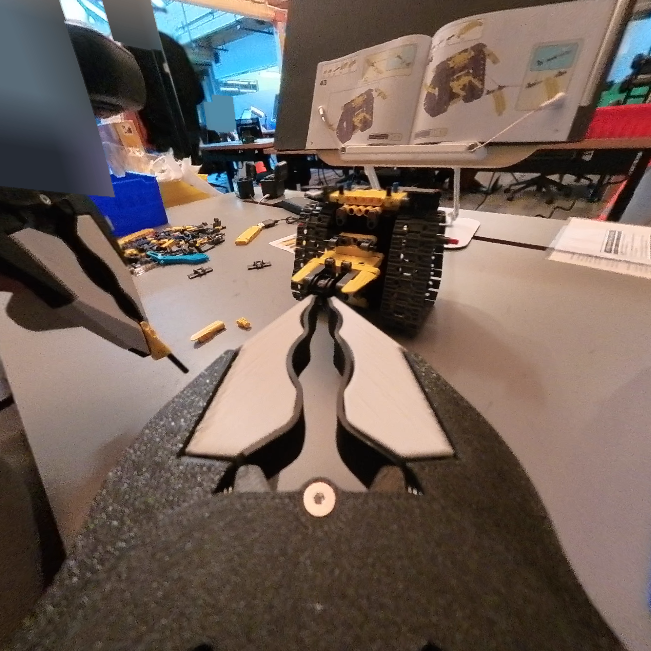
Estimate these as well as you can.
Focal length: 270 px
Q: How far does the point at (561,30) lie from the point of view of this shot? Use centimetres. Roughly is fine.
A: It's roughly 29 cm from the lens.
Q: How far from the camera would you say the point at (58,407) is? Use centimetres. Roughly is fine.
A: That's 23 cm.
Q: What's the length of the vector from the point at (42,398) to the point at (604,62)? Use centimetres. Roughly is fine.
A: They're about 64 cm apart.
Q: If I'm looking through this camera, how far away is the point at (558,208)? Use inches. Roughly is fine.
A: Close to 111 in.
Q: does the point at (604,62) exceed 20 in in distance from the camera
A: No
